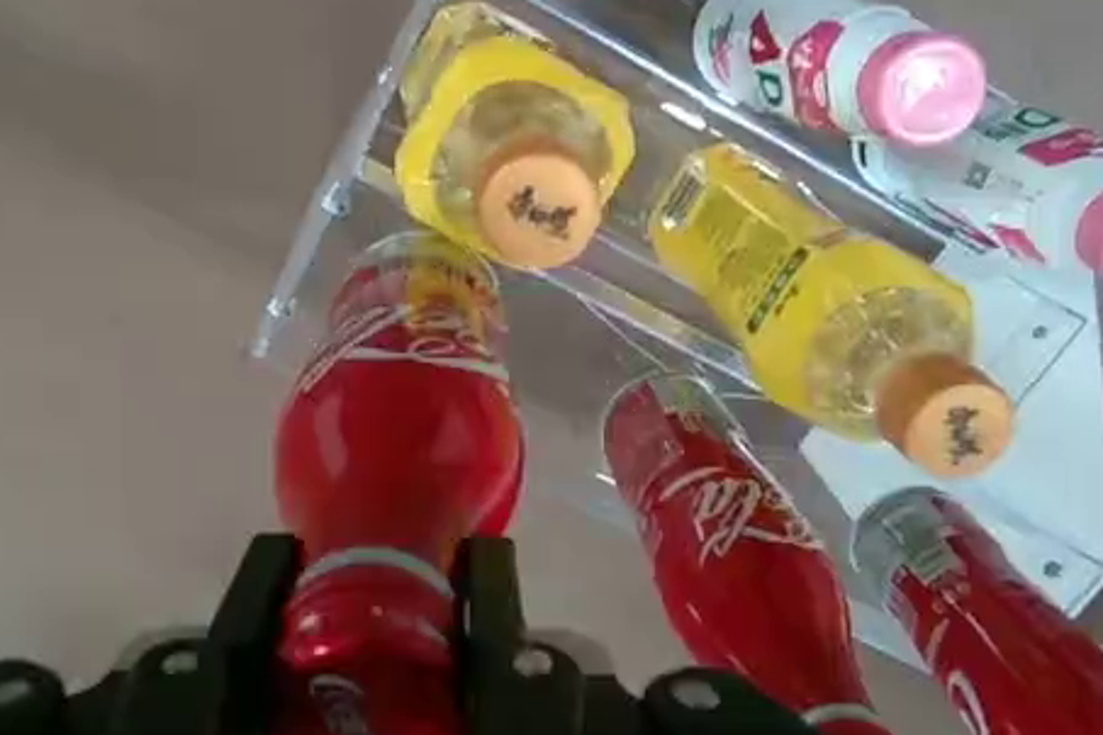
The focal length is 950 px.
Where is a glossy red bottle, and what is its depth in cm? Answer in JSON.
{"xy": [395, 451], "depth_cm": 15.9}
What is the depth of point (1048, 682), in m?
0.303
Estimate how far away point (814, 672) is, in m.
0.245
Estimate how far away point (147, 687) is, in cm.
10.3
